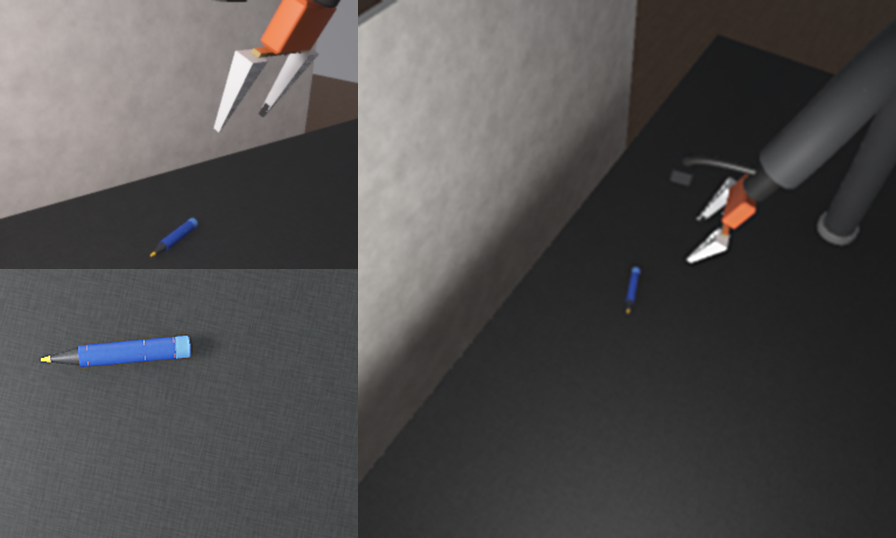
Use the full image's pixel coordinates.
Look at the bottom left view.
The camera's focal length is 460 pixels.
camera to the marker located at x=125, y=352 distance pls 33.3 cm
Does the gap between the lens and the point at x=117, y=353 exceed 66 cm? no
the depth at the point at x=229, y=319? 35.8 cm
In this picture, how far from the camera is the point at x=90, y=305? 34.8 cm
